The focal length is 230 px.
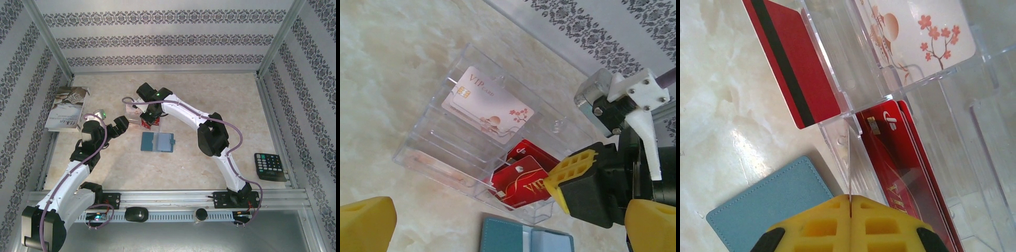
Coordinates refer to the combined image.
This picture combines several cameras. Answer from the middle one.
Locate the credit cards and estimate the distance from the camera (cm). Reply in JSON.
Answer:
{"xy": [521, 183], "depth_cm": 24.2}

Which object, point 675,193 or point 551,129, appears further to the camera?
point 551,129

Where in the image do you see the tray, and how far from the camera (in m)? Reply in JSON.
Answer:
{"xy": [430, 136], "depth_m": 0.269}

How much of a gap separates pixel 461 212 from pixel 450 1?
348 millimetres

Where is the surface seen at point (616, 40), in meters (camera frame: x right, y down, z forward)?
(0.284, -0.223, 0.600)

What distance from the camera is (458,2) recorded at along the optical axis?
16.26 inches

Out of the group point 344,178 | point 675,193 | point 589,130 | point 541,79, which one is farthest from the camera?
point 589,130

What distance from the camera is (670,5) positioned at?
52.0 cm

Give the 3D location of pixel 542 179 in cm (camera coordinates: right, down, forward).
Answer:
(3.4, 5.3, 23.2)

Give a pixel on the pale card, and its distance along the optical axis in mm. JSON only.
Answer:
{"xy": [486, 106], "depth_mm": 246}

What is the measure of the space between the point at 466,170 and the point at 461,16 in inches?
10.86

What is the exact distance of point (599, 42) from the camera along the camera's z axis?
0.603 m

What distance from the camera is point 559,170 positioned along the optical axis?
0.738 feet

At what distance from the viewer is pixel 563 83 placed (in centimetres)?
53.8

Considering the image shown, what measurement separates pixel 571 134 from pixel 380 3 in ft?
1.256

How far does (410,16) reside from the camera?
0.327 meters

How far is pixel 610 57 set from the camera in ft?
2.124

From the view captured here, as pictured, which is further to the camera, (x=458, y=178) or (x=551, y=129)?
(x=551, y=129)

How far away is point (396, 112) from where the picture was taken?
25.5 cm

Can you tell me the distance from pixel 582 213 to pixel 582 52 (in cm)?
52.9
